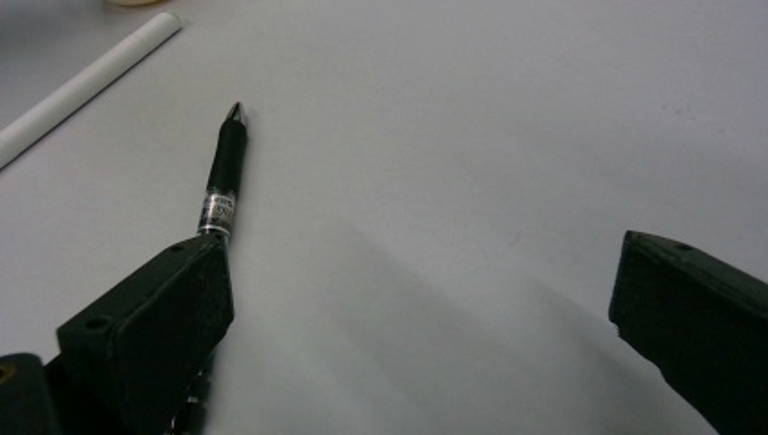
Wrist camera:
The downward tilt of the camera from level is 56 deg.
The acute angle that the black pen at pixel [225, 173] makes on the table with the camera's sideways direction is 87 deg.
